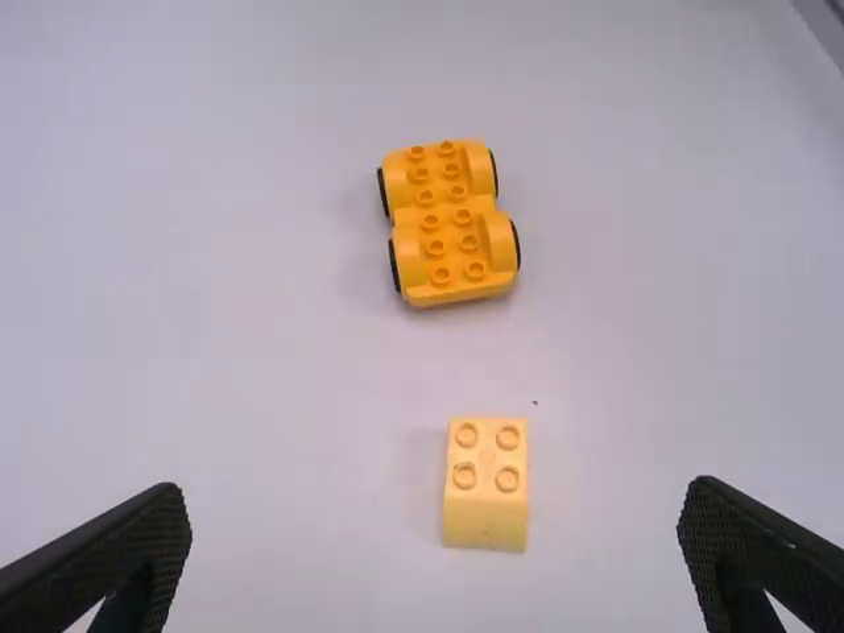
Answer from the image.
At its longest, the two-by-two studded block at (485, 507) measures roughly 5 cm.
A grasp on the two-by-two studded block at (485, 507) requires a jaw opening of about 3 cm.
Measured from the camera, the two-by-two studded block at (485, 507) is 19 cm away.
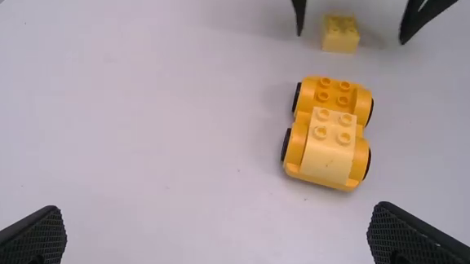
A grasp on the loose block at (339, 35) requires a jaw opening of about 3 cm.
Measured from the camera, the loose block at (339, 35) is 31 cm away.
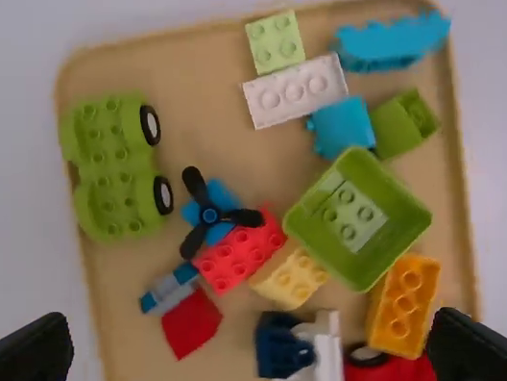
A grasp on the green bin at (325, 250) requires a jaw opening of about 7 cm.
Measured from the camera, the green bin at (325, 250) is 23 cm away.
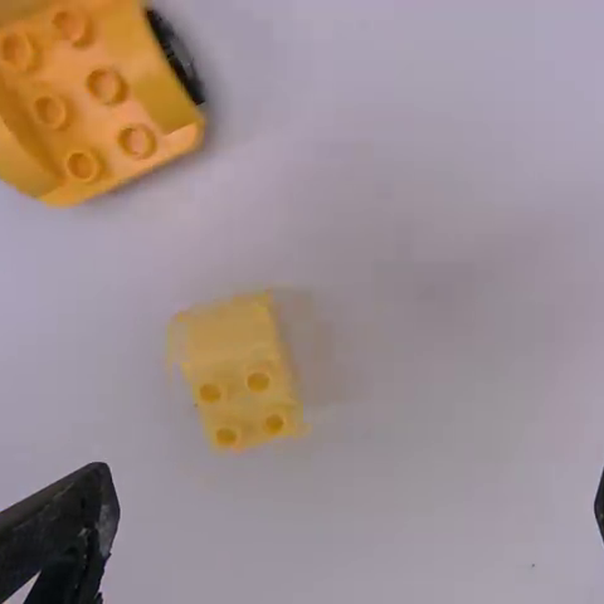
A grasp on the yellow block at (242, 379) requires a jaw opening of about 3 cm.
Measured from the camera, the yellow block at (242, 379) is 16 cm away.
